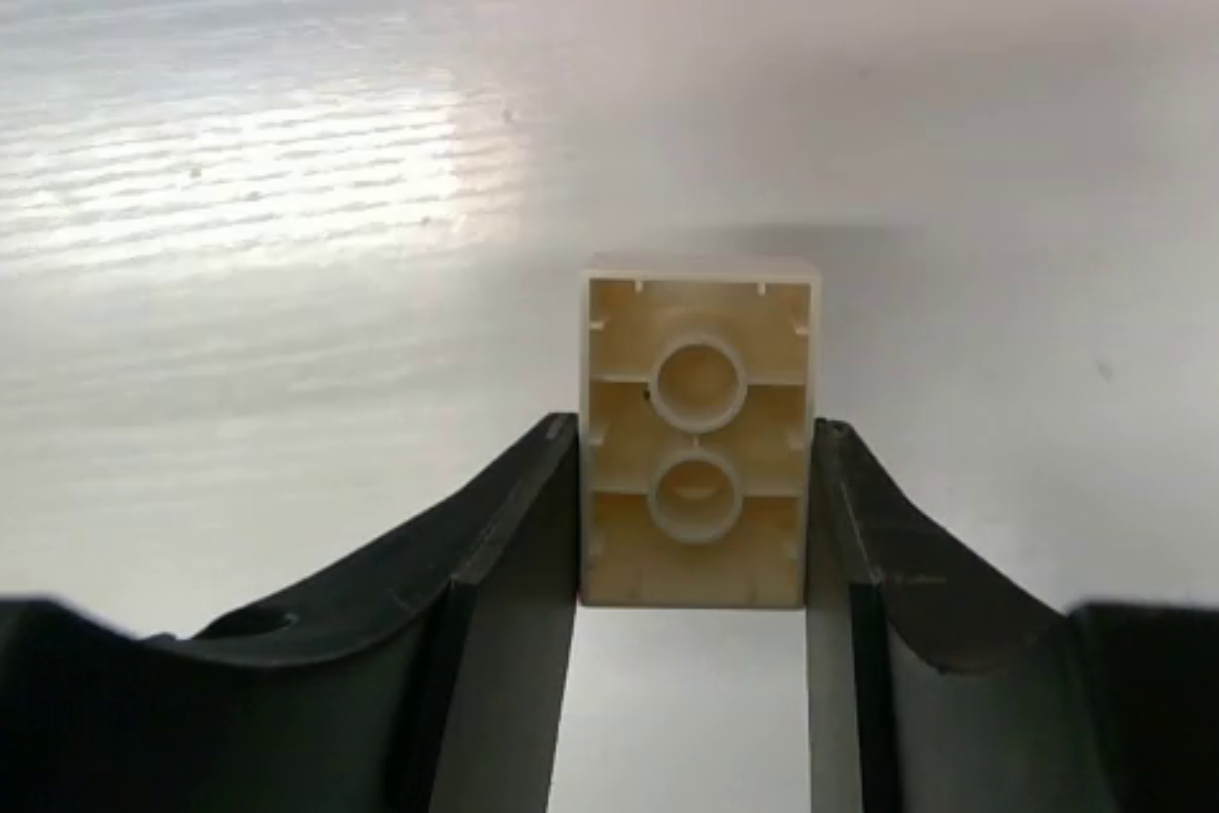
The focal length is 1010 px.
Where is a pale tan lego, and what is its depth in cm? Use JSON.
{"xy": [697, 360], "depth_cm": 13.6}
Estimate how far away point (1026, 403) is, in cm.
22.5
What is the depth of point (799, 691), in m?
0.229
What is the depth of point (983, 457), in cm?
22.6
